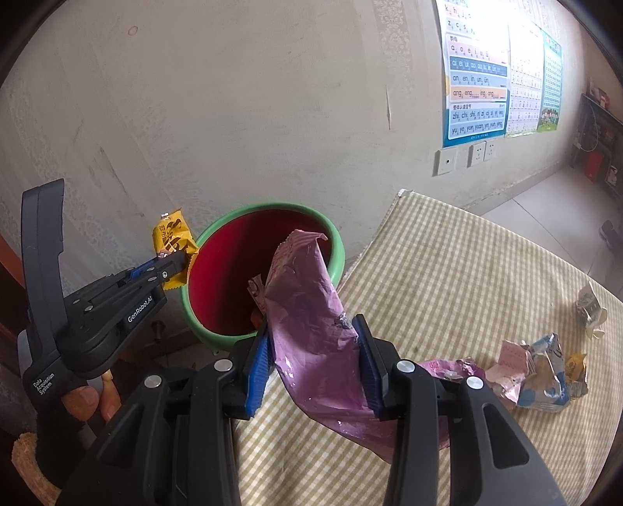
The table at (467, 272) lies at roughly 26.5 centimetres from the camera.
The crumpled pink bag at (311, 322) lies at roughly 10.7 centimetres from the camera.
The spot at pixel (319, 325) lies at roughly 10.5 centimetres from the camera.
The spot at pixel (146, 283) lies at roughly 12.6 centimetres from the camera.
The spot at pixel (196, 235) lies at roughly 51.7 centimetres from the camera.
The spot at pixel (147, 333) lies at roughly 67.5 centimetres from the camera.
